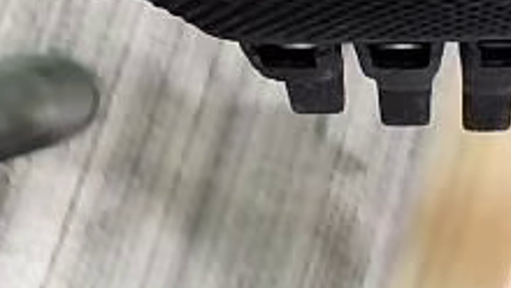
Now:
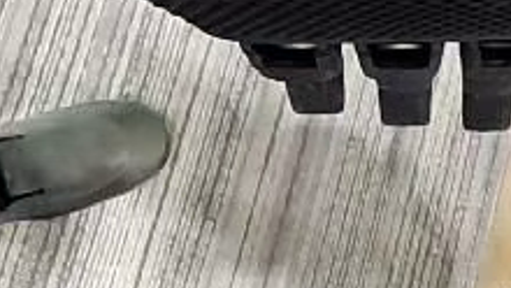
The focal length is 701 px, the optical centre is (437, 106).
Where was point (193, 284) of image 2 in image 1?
[119, 240]
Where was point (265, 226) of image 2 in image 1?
[193, 186]
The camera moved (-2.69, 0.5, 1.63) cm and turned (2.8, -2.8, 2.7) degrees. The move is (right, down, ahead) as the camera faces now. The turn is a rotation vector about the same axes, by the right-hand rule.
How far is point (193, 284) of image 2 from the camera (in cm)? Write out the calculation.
In image 1: (119, 240)
Lens distortion: small
Corrected for the turn = (119, 240) rotated by (-2.8, 2.8, -2.7) degrees = (164, 287)
Parallax in x = 164 − 193 = -29 px
Pixels from centre = 164 − 437 = -273 px
Depth = (focal length × move right − pixels from centre × move ahead) / parallax = (701 × (-2.69) − (-273) × 1.63) / (-29) = (-1885.69 − (-444.99)) / (-29) = -1440.7 / (-29) = 49.7 cm
